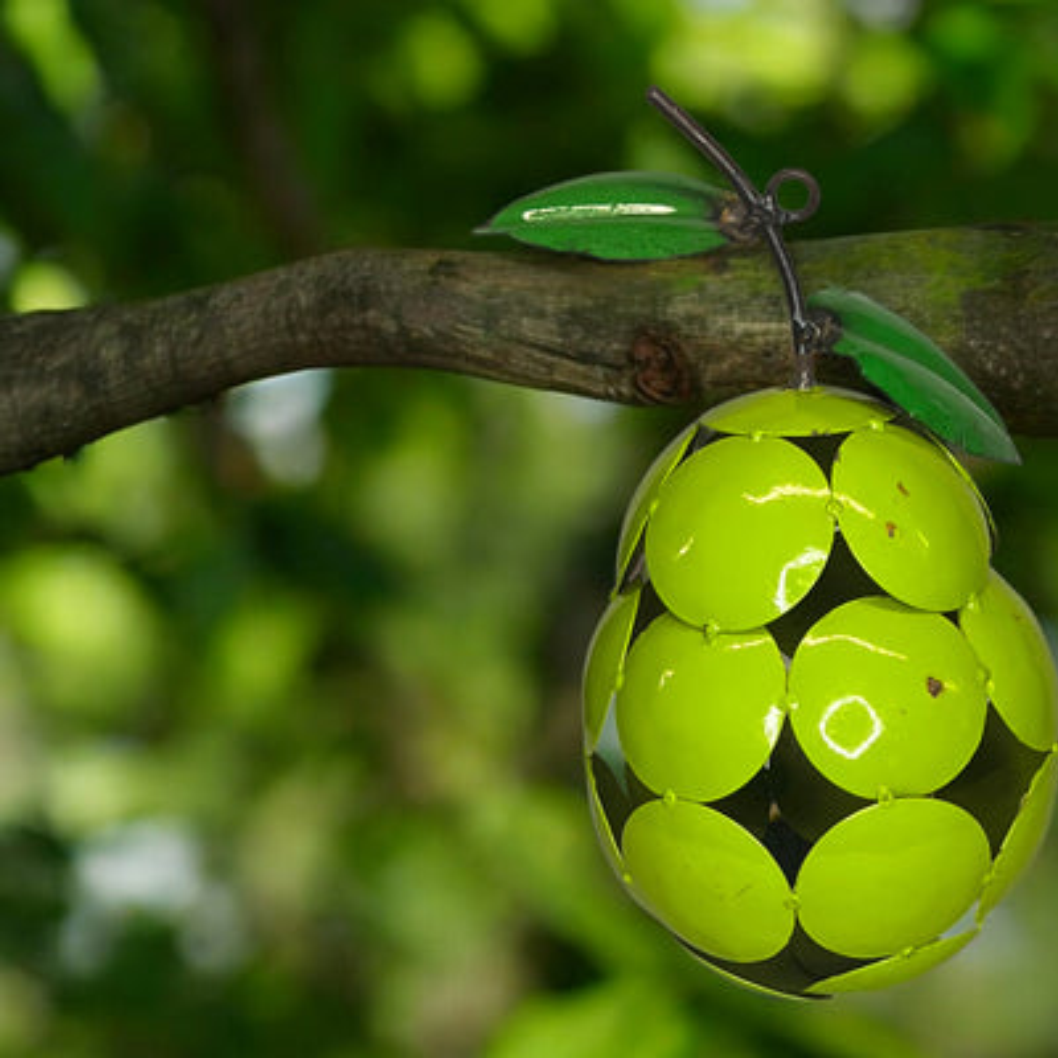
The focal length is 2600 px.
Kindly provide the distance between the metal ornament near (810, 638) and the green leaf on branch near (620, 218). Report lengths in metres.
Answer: around 0.128 m
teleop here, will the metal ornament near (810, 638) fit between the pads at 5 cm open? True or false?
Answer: false
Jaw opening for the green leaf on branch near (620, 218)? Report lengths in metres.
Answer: around 0.024 m
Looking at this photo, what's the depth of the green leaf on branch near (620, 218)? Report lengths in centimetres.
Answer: around 70.3 cm
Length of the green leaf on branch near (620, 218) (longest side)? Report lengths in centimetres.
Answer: around 6.6 cm
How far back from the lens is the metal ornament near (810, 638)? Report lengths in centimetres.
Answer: around 66.5 cm
